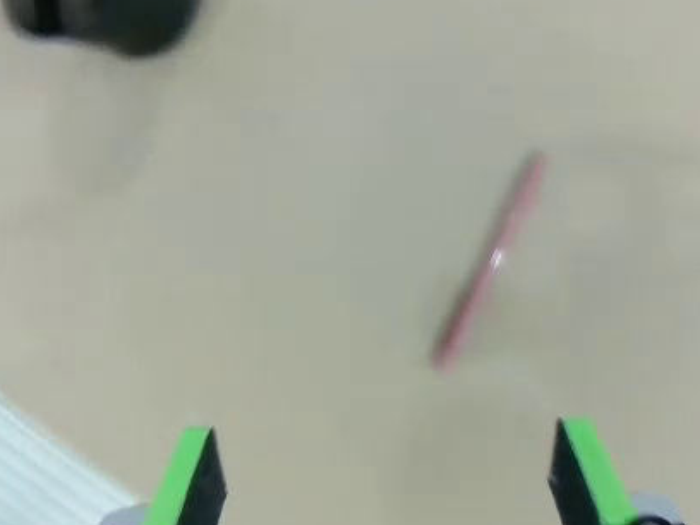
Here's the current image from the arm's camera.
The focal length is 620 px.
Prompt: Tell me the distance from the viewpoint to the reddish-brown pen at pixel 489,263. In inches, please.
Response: around 14.0 inches

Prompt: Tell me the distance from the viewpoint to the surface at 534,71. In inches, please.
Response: around 13.2 inches

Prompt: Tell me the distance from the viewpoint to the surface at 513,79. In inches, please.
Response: around 13.3 inches

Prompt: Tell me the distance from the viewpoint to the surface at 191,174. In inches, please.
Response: around 15.1 inches

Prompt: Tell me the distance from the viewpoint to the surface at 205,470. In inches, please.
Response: around 5.0 inches

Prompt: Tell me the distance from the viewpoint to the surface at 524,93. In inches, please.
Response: around 13.3 inches

